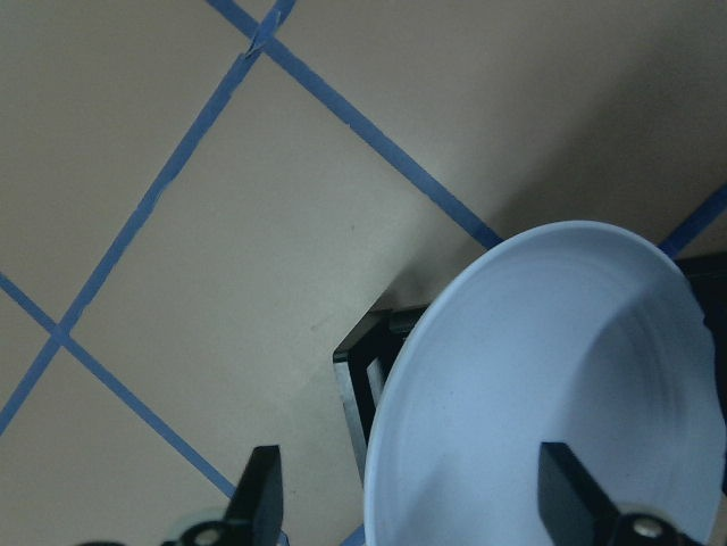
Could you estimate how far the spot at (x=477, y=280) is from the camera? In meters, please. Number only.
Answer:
0.20
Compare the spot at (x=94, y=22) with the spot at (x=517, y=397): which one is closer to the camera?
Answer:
spot at (x=517, y=397)
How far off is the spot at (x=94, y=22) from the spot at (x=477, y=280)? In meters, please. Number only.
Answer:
0.27
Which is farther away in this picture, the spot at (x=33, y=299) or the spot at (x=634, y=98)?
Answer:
spot at (x=33, y=299)
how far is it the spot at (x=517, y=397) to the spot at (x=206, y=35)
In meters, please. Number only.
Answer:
0.25
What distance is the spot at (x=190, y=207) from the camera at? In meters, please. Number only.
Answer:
0.32
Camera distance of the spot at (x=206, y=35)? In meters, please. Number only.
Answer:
0.30
